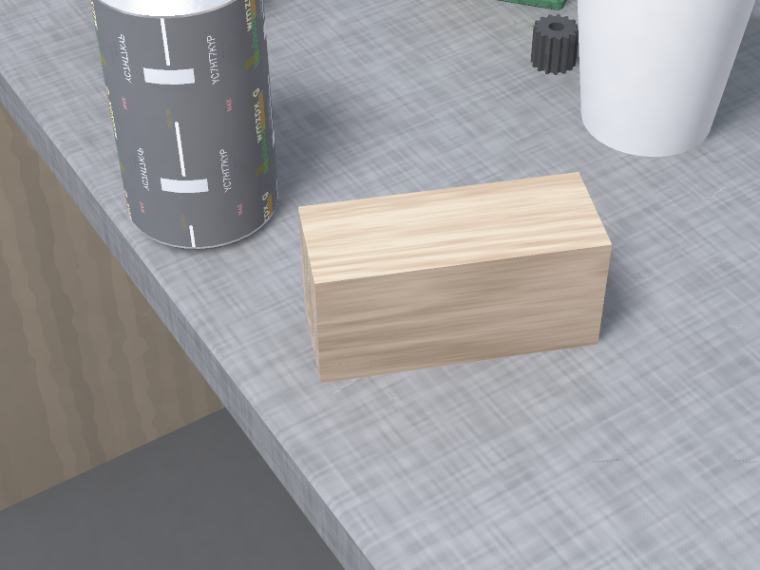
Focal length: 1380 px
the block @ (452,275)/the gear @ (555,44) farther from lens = gear
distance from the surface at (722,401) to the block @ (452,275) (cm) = 11.5
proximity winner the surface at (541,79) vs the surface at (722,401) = surface at (722,401)
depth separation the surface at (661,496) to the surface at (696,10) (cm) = 7.6
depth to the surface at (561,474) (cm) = 49.5
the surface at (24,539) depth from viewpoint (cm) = 159.0
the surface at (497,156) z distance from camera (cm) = 62.9
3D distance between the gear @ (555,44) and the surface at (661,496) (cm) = 26.1
